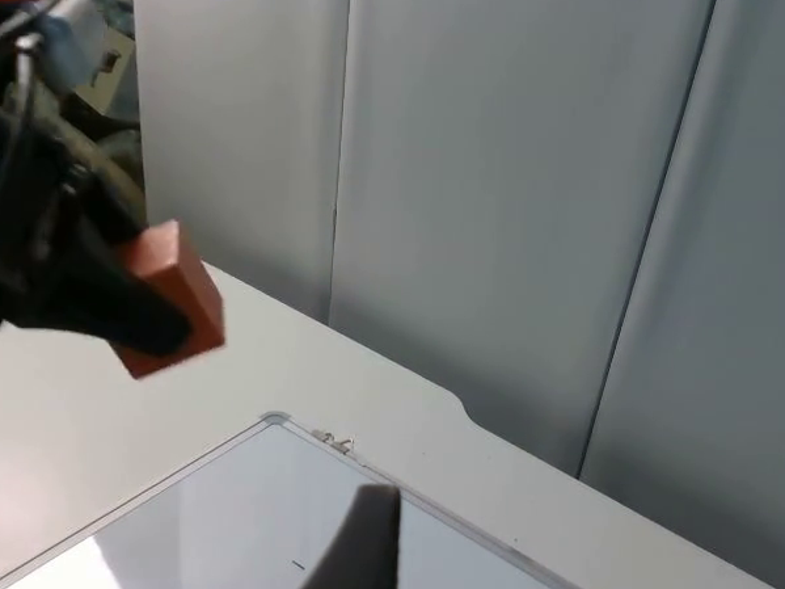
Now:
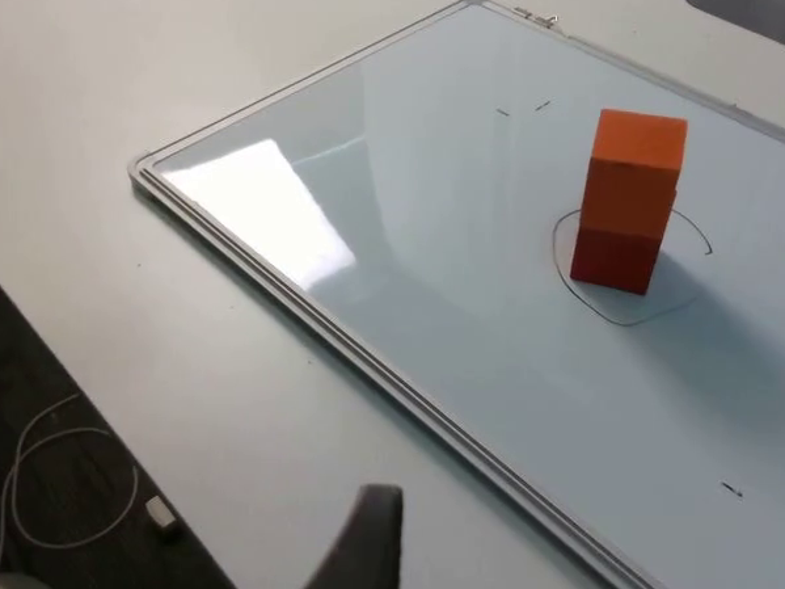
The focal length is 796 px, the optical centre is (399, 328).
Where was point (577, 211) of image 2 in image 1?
out of view
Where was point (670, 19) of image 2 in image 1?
[454, 442]
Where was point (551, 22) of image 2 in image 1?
[346, 447]
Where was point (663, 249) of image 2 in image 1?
out of view
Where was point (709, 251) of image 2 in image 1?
out of view
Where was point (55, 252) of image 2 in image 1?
out of view
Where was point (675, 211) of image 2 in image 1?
out of view
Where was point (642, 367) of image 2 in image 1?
out of view
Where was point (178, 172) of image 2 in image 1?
out of view
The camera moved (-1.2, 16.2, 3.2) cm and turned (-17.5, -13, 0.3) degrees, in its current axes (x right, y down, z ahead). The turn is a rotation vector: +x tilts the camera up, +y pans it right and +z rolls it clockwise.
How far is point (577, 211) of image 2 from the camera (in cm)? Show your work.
Same point in image 1: out of view, so can't triangulate
Depth by eye: about 57.2 cm
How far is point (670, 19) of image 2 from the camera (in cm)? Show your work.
Same point in image 1: (454, 442)
Lens distortion: small
With the camera's turn undone = (454, 442) rotated by (17.5, 13, -0.3) degrees = (644, 195)
Disparity in y = 195 - 19 = 176 px
Pixels from centre = 195 - 328 = -133 px
Depth = (focal length * move down - pixels from centre * move ahead) / disparity = (796 * 16.2 - (-133) * 3.2) / 176 = (12895.2 - (-425.6)) / 176 = 13320.8 / 176 = 75.7 cm
